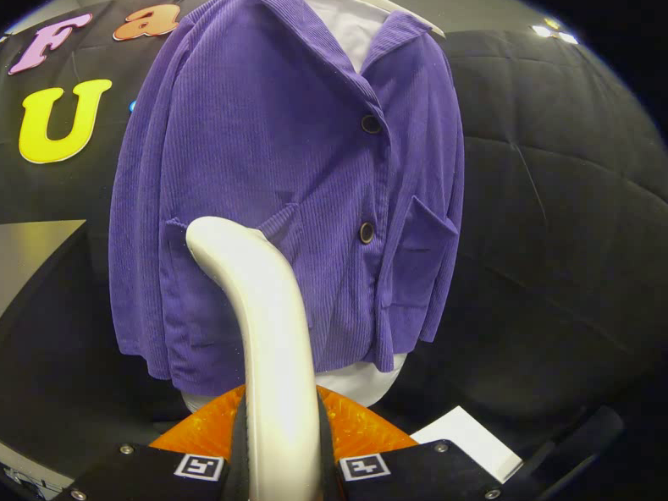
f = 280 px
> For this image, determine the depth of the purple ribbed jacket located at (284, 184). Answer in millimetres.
approximately 241 mm
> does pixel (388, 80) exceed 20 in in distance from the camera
no
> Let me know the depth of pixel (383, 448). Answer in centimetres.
approximately 7.3 cm
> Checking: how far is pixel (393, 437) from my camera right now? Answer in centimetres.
approximately 8.0 cm
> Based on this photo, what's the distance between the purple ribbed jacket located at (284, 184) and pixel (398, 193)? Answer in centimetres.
approximately 12.2 cm
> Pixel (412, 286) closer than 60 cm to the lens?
yes
